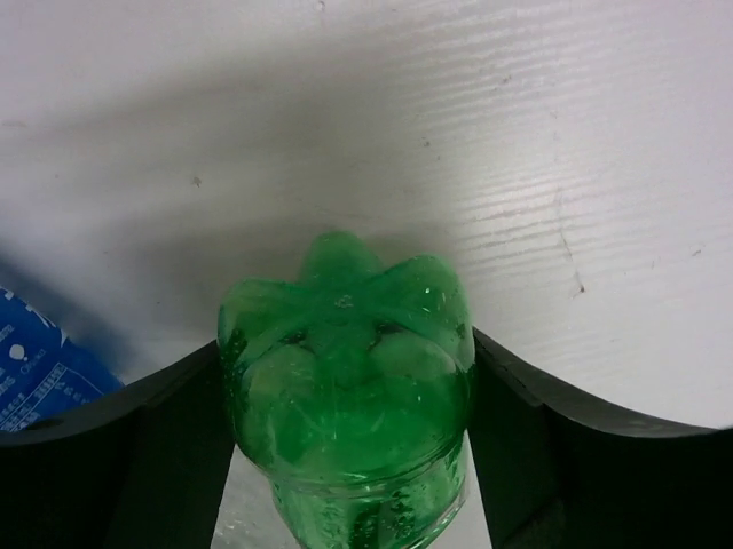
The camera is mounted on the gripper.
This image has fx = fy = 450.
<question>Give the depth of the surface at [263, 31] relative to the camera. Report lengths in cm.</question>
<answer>10.6</answer>
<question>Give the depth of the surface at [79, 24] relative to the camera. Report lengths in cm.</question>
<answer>10.4</answer>
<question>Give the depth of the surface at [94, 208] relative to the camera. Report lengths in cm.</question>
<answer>12.7</answer>
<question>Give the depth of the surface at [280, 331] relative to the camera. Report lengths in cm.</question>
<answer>10.3</answer>
